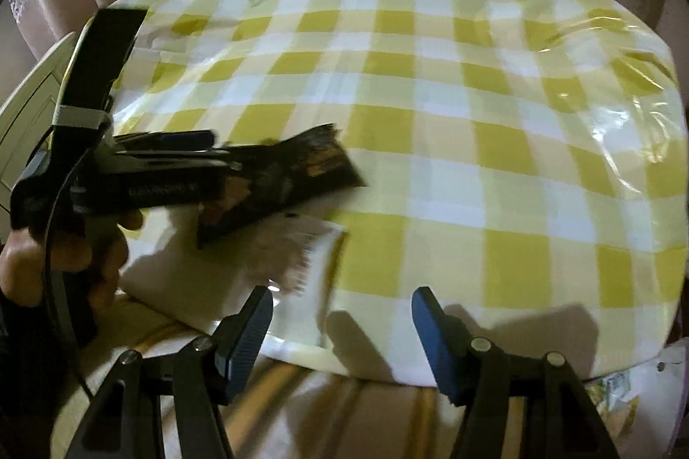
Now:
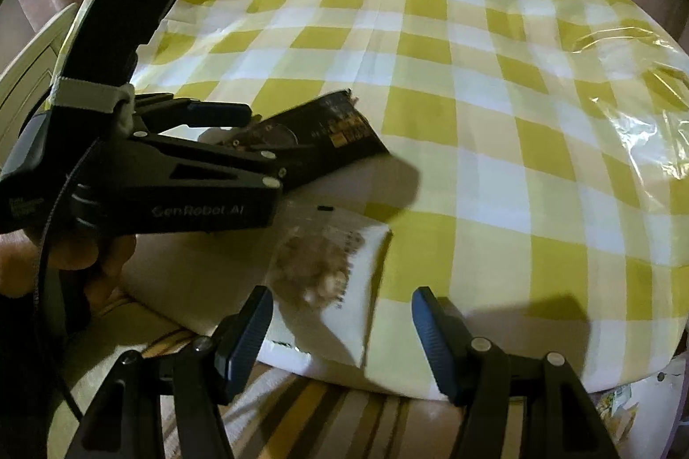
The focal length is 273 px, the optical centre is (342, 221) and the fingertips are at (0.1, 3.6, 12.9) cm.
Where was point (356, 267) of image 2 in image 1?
[314, 262]
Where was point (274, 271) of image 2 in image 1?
[249, 269]
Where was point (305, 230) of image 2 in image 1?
[274, 234]
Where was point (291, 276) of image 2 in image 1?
[263, 272]
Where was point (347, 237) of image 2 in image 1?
[307, 237]
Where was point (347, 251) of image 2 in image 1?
[307, 249]
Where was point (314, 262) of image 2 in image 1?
[280, 259]
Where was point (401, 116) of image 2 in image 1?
[361, 131]
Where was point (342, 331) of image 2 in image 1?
[302, 316]
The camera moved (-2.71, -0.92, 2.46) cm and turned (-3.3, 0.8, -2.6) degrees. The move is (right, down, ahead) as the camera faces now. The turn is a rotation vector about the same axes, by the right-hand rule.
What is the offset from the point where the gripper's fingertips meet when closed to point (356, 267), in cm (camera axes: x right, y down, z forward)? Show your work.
Same point in image 1: (314, 262)
Lens distortion: small
With the camera's turn undone = (314, 262) rotated by (3.3, -0.8, 2.6) degrees = (309, 245)
Parallax in x = 309 - 356 = -47 px
Pixels from centre = 309 - 342 = -33 px
Depth = (focal length · move right - pixels from centre · move ahead) / parallax = (273 · (-2.71) - (-33) · 2.46) / (-47) = (-739.83 - (-81.18)) / (-47) = -658.65 / (-47) = 14.0 cm
Right of the camera = (x - centre x) · depth / focal length = (356 - 342) · 14.0 / 273 = 0.7 cm
Down from the camera = (y - centre y) · depth / focal length = (267 - 221) · 14.0 / 273 = 2.4 cm
Offset = (right, down, depth) - fingertips = (0.7, 2.4, 14.0) - (0.1, 3.6, 12.9) = (0.6, -1.2, 1.1) cm
Between the fingers? maybe
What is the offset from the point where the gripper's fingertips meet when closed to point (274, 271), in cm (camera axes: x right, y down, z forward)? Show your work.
Same point in image 1: (249, 269)
Lens distortion: too large to triangulate
Depth ≈ 14.0 cm
Right of the camera = (x - centre x) · depth / focal length = (274 - 342) · 14.0 / 273 = -3.5 cm
Down from the camera = (y - centre y) · depth / focal length = (271 - 221) · 14.0 / 273 = 2.6 cm
Offset = (right, down, depth) - fingertips = (-3.5, 2.6, 14.0) - (0.1, 3.6, 12.9) = (-3.6, -1.0, 1.1) cm
Between the fingers? maybe
